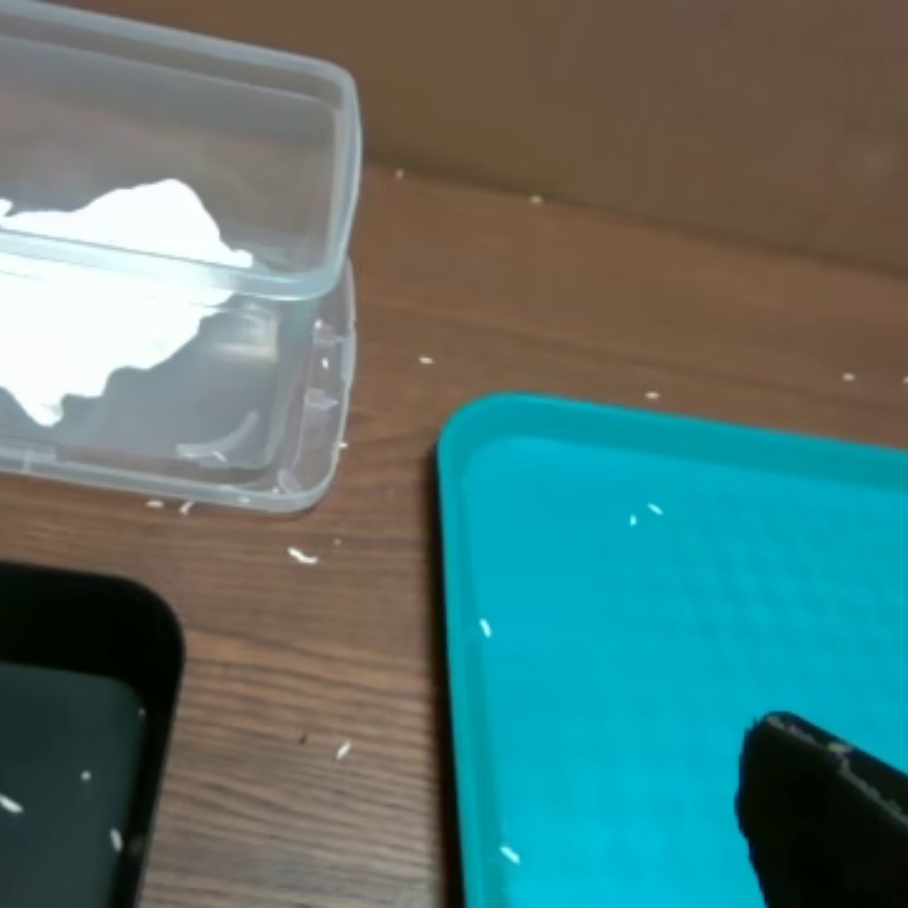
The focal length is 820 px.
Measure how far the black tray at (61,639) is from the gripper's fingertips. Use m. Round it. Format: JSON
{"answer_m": 0.18}

